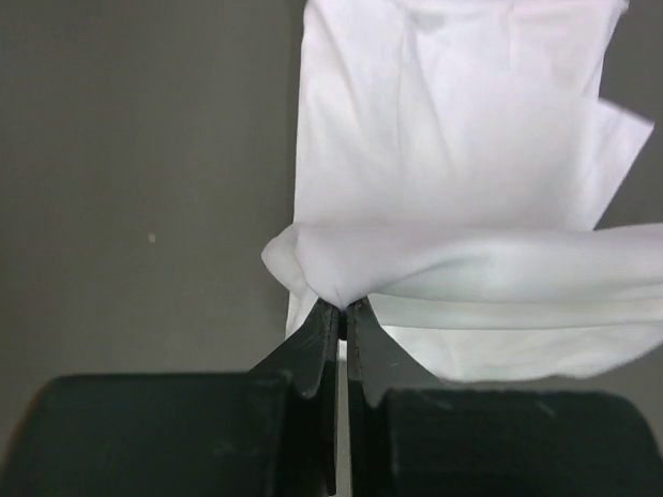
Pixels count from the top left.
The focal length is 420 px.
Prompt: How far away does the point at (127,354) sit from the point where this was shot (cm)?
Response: 28.8 centimetres

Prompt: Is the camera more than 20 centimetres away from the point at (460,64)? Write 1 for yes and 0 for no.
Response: 1

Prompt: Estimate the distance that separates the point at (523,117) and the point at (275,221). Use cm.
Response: 18.1 centimetres

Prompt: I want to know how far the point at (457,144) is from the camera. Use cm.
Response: 27.3 centimetres

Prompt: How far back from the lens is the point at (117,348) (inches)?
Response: 11.3 inches

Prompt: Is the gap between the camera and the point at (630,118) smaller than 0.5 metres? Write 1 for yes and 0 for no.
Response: 1

